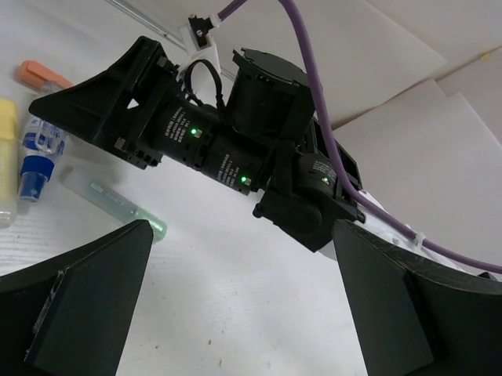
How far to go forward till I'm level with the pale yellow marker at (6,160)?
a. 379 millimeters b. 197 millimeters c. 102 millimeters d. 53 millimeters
c
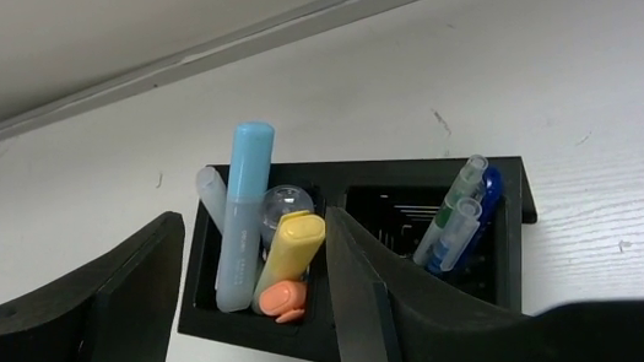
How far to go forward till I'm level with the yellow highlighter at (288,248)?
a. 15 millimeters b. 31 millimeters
b
